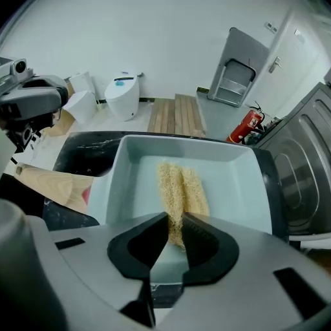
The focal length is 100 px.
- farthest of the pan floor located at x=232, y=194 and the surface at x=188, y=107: The surface at x=188, y=107
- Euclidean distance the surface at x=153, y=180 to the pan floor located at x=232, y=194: 124 millimetres
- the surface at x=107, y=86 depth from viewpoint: 1046 millimetres
